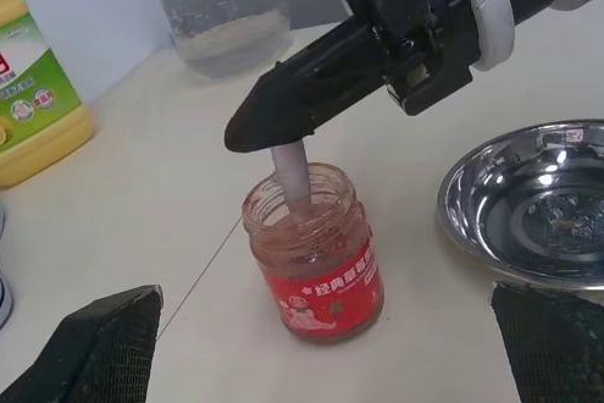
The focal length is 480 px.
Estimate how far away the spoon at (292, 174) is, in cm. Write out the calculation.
Physical size: about 3.5 cm
Endpoints: (286, 144), (303, 220)
Apparent size = sqrt((303 - 286)^2 + (220 - 144)^2) = 78 px
Distance = focal length * physical size / apparent size = 480 * 3.5 / 78 = 21.5 cm
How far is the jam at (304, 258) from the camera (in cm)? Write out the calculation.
Physical size: about 5.5 cm
Endpoints: (262, 272), (371, 236)
Apparent size = sqrt((371 - 262)^2 + (272 - 236)^2) = 115 px
Distance = focal length * physical size / apparent size = 480 * 5.5 / 115 = 23.0 cm
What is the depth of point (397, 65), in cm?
17.9
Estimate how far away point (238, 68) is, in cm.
61.1
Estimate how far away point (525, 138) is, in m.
0.290
